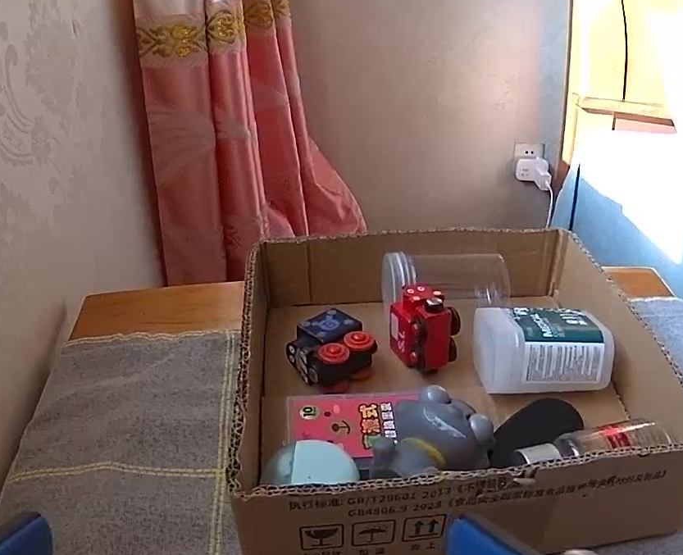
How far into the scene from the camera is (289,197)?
120.0 cm

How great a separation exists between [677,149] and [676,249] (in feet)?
1.195

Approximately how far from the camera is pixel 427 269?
1.486 ft

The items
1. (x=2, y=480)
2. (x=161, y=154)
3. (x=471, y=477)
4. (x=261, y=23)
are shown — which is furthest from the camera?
(x=261, y=23)

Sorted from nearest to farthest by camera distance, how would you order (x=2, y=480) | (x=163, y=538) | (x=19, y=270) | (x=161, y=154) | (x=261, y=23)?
1. (x=163, y=538)
2. (x=2, y=480)
3. (x=19, y=270)
4. (x=161, y=154)
5. (x=261, y=23)

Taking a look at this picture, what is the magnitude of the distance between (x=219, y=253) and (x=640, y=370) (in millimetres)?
758

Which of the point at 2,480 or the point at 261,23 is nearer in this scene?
the point at 2,480

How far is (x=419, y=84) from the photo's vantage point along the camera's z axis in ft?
4.817

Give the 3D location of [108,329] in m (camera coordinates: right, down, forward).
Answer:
(-0.198, 0.041, 0.493)

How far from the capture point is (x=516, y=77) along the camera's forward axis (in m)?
1.489

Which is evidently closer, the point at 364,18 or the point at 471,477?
the point at 471,477

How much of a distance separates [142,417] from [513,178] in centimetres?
143.2

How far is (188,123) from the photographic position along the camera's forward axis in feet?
2.877

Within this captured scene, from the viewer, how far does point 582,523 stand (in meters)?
0.283

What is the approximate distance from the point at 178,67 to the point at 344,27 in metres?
0.665

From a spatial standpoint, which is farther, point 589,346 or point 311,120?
point 311,120

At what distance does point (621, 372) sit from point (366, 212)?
1.256m

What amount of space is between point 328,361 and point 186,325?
166 mm

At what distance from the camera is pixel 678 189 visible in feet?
3.572

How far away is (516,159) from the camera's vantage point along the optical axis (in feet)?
5.260

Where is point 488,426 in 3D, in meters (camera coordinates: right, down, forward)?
(0.078, 0.075, 0.307)

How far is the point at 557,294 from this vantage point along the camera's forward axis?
19.62 inches

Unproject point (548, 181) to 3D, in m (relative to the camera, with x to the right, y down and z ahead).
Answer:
(0.559, -0.269, 1.575)
